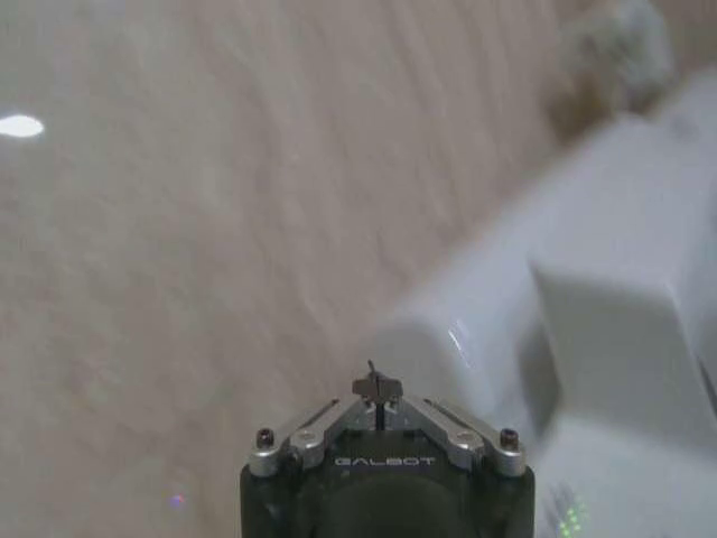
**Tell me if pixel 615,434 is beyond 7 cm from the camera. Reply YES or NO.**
YES

